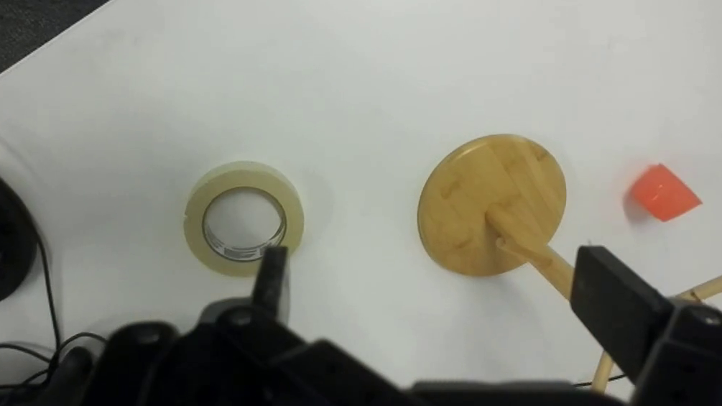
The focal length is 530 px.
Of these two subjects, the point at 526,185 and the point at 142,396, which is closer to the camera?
the point at 142,396

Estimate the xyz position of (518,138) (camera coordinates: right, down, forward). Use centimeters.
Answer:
(16.0, -6.6, 54.9)

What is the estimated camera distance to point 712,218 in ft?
2.13

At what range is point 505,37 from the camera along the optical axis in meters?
0.51

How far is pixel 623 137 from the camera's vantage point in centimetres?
58.2

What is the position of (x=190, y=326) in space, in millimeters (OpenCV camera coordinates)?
(-187, 135, 568)

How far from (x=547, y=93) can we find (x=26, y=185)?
513 mm

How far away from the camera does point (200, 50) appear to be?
45.7 cm

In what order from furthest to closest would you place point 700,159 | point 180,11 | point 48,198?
1. point 700,159
2. point 48,198
3. point 180,11

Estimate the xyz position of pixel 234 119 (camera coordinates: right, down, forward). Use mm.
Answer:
(-119, -78, 487)

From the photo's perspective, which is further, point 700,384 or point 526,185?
point 526,185

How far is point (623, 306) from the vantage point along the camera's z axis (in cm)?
13.7

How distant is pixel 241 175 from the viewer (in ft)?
1.59

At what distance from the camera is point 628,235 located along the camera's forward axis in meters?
0.64

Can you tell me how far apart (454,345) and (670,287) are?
0.28 m

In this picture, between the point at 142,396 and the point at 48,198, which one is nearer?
the point at 142,396

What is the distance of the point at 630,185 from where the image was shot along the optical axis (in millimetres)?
609

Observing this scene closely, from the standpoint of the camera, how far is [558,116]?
55.7 cm

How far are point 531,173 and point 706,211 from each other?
0.793 feet

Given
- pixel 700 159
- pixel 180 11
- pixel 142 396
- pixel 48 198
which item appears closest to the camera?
pixel 142 396

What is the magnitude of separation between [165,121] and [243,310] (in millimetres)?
402

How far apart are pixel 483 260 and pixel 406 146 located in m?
0.16

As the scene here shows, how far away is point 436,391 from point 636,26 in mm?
545
